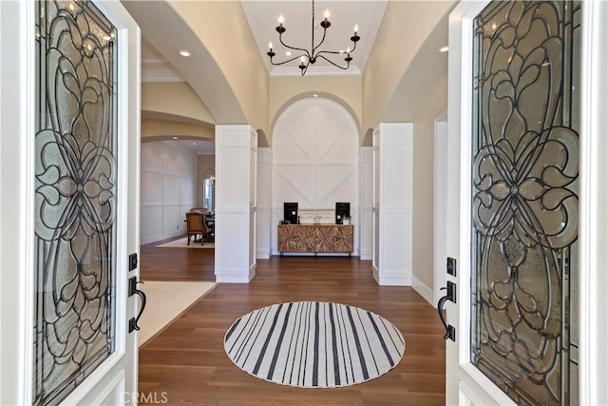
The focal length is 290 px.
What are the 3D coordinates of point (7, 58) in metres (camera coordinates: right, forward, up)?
(-0.72, 0.70, 0.35)

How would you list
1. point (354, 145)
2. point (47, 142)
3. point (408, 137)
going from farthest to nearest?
point (354, 145) > point (408, 137) > point (47, 142)

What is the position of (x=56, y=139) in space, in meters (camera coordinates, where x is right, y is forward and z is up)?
(-0.83, 0.97, 0.21)

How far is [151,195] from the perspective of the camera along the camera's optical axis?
9266 mm

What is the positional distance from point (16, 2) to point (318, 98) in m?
6.51

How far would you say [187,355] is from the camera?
101 inches

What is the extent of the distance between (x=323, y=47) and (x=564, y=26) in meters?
4.87

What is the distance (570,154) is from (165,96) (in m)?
6.28

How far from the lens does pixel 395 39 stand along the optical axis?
135 inches

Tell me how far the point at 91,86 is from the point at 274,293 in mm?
3691

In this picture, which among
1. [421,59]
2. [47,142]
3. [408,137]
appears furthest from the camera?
[408,137]

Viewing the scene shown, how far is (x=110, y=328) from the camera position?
4.02 ft

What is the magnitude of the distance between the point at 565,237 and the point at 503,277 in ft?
1.05

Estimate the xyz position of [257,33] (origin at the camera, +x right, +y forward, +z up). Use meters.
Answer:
(-0.76, 4.75, 2.78)

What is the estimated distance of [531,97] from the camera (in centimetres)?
95

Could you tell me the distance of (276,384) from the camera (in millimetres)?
2176

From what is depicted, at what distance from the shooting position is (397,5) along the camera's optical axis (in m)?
3.35

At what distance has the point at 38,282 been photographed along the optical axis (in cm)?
89

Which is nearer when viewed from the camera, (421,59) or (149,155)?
(421,59)

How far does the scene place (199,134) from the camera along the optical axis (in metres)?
7.06

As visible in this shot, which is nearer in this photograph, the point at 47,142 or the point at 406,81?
the point at 47,142

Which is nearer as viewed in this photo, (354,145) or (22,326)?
(22,326)

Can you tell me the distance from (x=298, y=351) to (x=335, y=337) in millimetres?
465
